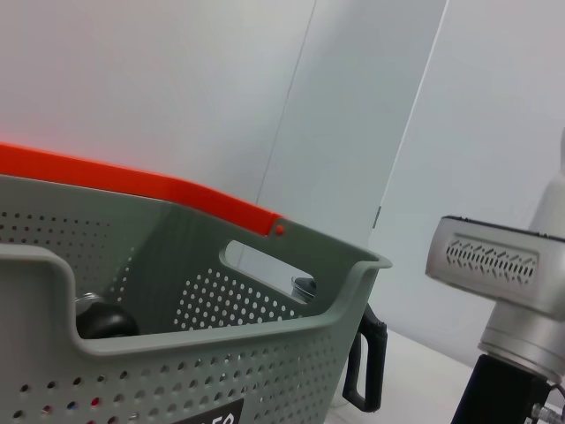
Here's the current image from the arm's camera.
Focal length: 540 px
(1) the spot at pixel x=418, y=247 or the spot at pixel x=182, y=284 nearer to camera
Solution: spot at pixel x=182, y=284
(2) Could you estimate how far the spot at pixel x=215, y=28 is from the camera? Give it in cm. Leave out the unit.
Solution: 54
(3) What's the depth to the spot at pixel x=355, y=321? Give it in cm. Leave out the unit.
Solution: 38
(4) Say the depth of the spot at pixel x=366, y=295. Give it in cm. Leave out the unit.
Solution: 38
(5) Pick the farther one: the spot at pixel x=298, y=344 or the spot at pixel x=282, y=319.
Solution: spot at pixel x=282, y=319
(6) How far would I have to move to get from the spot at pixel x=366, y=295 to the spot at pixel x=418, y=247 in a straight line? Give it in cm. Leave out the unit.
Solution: 62
